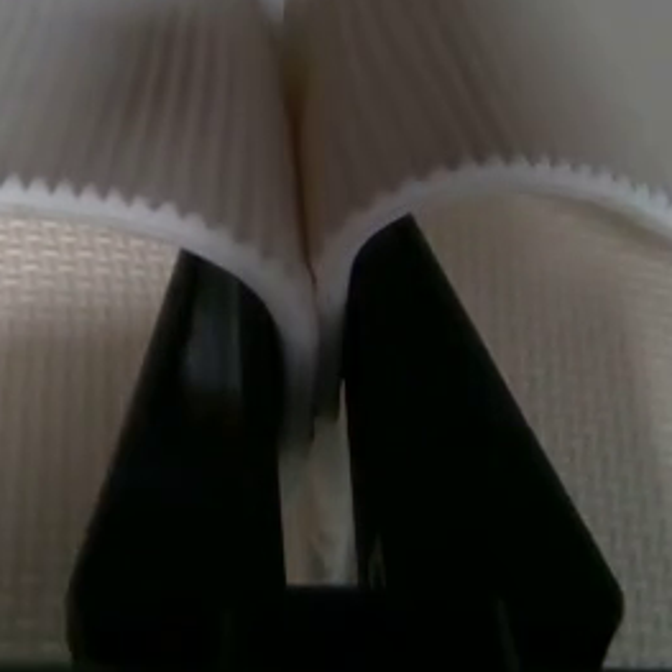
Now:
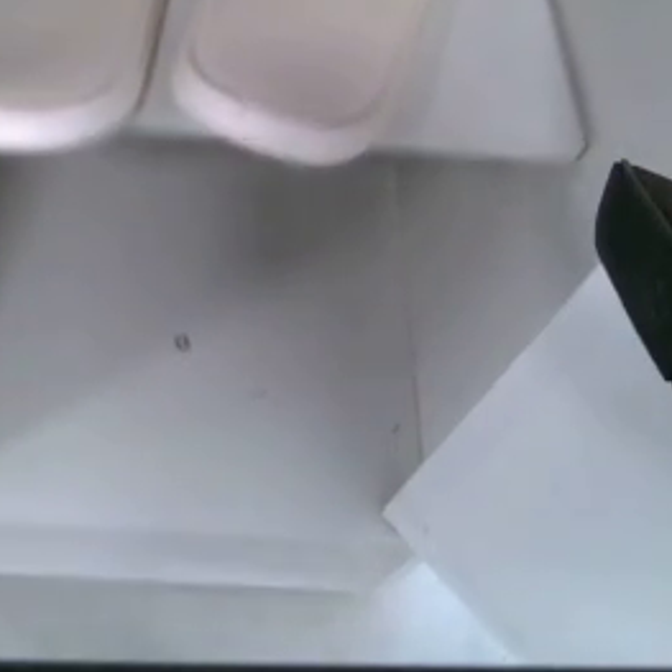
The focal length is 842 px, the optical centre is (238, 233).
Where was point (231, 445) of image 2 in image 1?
out of view
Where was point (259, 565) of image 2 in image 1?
out of view
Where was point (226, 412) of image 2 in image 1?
out of view
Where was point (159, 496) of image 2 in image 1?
out of view
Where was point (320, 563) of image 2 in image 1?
out of view
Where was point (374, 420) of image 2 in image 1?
out of view
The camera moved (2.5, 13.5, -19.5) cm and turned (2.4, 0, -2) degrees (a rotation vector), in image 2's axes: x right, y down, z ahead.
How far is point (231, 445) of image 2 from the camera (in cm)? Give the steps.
Same point in image 1: out of view, so can't triangulate
Estimated depth ≈ 50.6 cm
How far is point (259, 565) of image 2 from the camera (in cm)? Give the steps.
Same point in image 1: out of view, so can't triangulate
Estimated depth ≈ 47.0 cm
